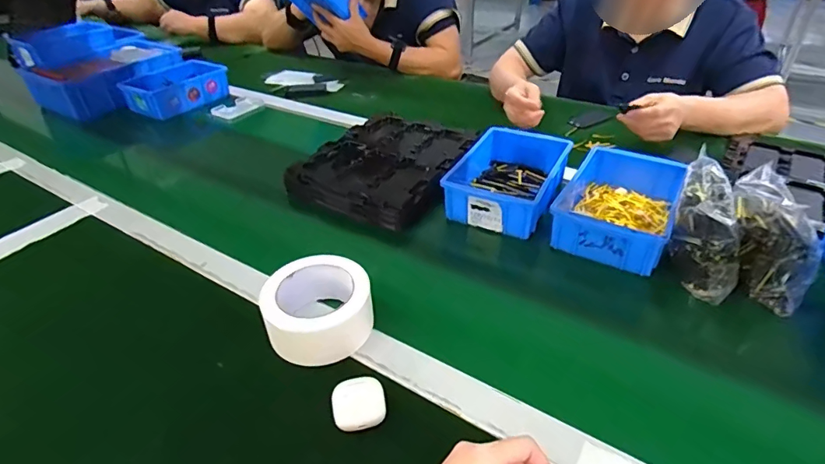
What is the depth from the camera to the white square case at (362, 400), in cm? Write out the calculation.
Edges: (331, 404), (386, 404)
Actual span across the view ≈ 4.9 cm
Span in pixels = 386 - 331 = 55 px
Focal length ≈ 470 px
Distance = focal length × actual span / span in pixels = 470 × 4.9 / 55 = 41.9 cm
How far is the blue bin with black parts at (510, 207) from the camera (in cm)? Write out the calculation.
Edges: (444, 175), (551, 203)
Actual span across the view ≈ 16.5 cm
Span in pixels = √((551 - 444)² + (203 - 175)²) = 111 px
Distance = focal length × actual span / span in pixels = 470 × 16.5 / 111 = 69.9 cm
